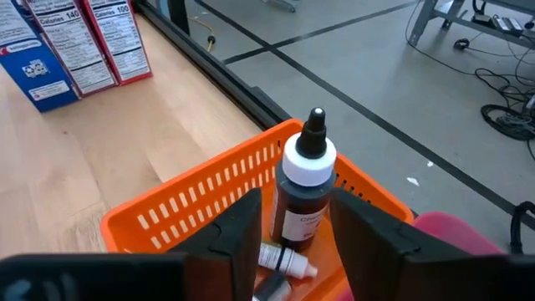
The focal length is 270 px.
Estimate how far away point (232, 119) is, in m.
0.298
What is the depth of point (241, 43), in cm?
220.5
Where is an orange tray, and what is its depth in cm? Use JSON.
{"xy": [155, 221], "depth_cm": 17.7}
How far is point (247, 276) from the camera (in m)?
0.075
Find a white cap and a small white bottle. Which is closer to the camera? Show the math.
White cap: pixel (309, 171), depth ≈ 13.3 cm
Small white bottle: pixel (296, 267), depth ≈ 17.6 cm
Compare the depths: 13.3 < 17.6
Closer: white cap
